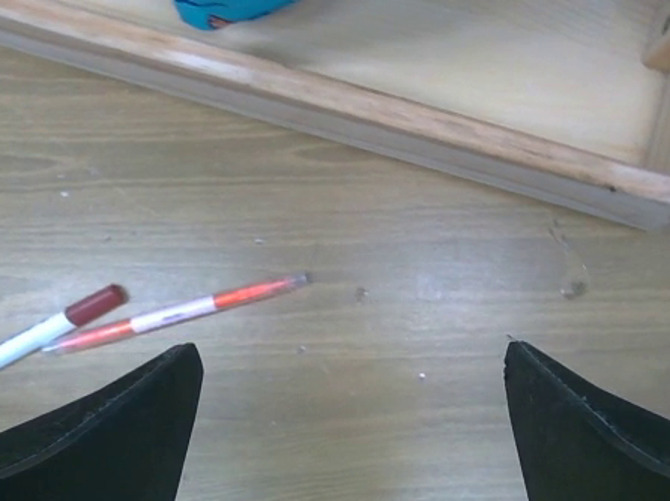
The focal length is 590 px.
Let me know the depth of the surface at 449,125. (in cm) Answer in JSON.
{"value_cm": 30.0}
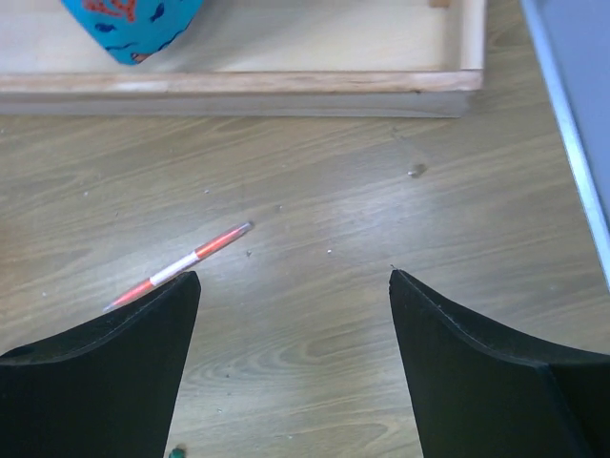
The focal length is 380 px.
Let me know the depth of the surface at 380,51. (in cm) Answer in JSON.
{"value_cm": 32.5}
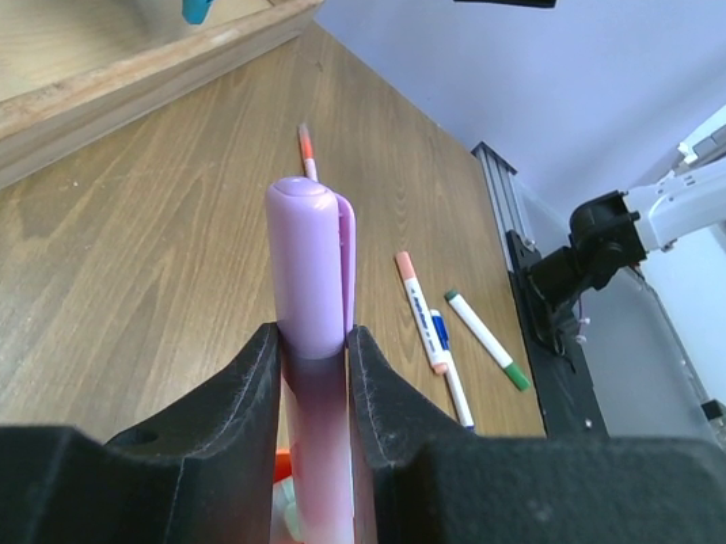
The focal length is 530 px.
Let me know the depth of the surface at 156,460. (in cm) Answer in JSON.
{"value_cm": 4.1}
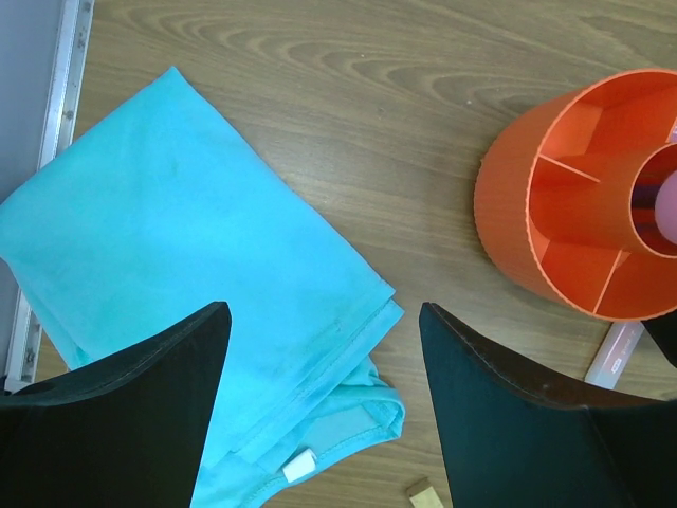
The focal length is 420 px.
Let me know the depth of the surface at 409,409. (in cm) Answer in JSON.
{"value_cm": 34.8}
